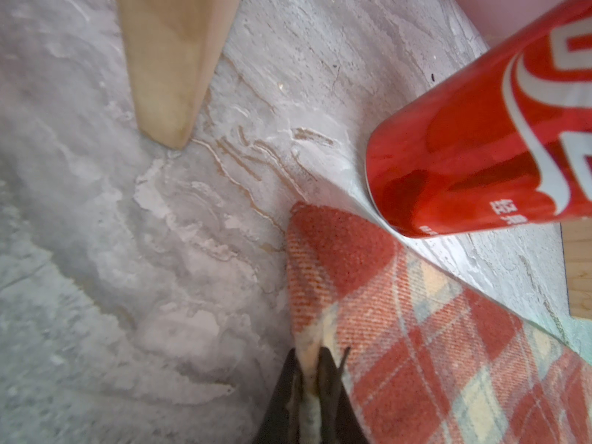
the spot at (369, 356) depth estimate ... 4.4 in
far object the spot at (390, 46) vs the spot at (61, 21) ... The spot at (390, 46)
the spot at (397, 49) depth from viewpoint ... 6.6 in
